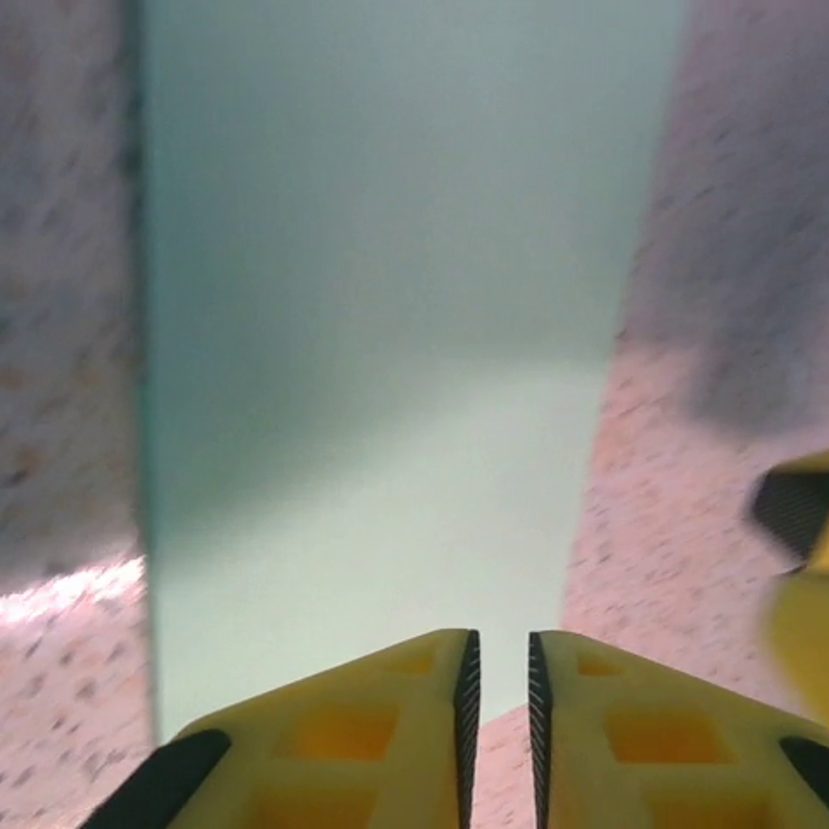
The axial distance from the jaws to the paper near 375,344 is 4.3 cm.
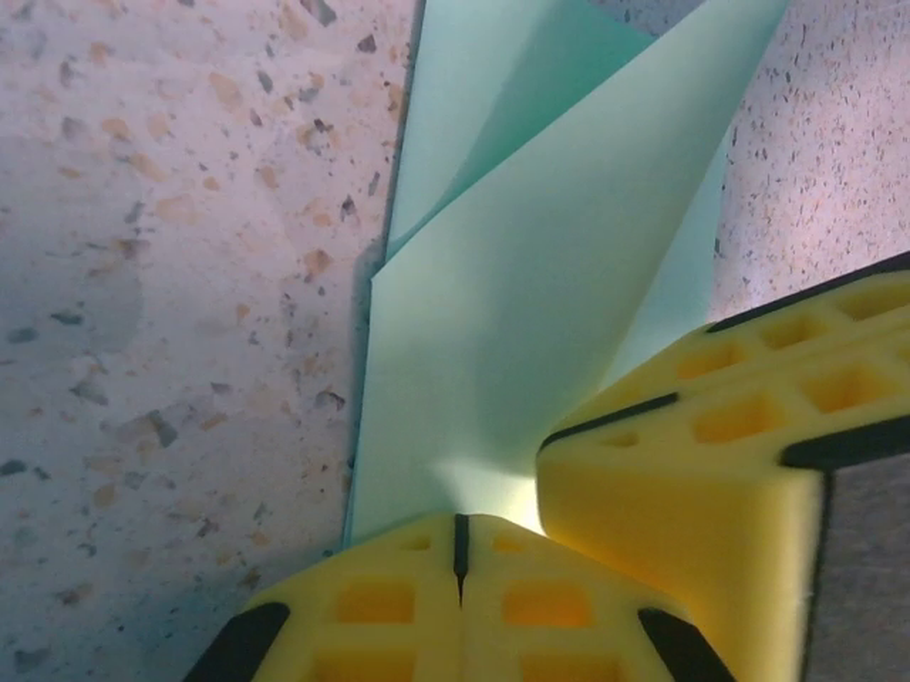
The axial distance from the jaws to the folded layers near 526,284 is 2.6 cm.
